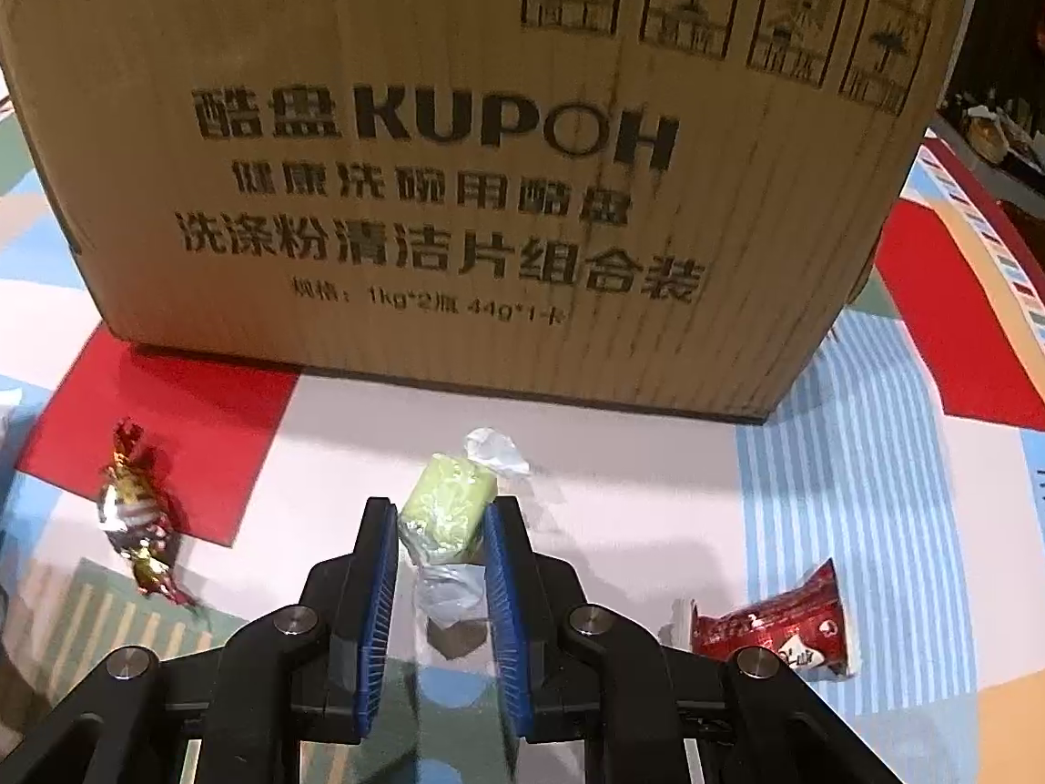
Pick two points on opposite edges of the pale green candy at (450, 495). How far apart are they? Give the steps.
True span ~ 2.5 cm
Endpoints: (422, 558), (468, 459)
Span in the image = sqrt((468 - 422)**2 + (558 - 459)**2) = 109 px
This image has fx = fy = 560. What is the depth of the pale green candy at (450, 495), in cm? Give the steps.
Distance = focal length * true span / span in the image = 560 * 2.5 / 109 = 12.8 cm
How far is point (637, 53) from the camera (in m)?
0.09
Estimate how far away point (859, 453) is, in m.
0.16
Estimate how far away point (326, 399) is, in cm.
17.7
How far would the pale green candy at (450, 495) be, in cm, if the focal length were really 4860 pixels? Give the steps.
Distance = focal length * true span / span in the image = 4860 * 2.5 / 109 = 111.5 cm
